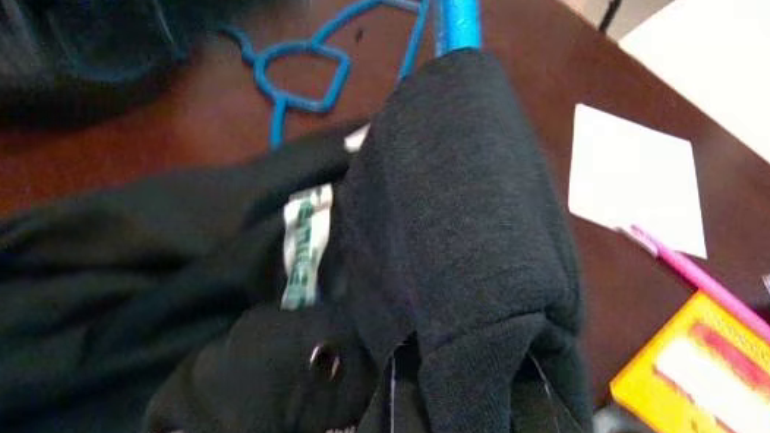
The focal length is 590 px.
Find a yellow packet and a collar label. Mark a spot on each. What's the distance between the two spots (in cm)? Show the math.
Yellow packet: pixel (748, 423), depth: about 27.9 cm
Collar label: pixel (299, 246), depth: about 26.1 cm
Gap across the image: about 22.5 cm
Depth gap = 27.9 - 26.1 = 1.8 cm
Total distance = sqrt(gap across the image^2 + depth gap^2) = sqrt(22.5^2 + 1.8^2) = 22.6 cm
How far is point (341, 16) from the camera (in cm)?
43.0
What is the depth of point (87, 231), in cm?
24.4
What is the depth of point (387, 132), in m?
0.103
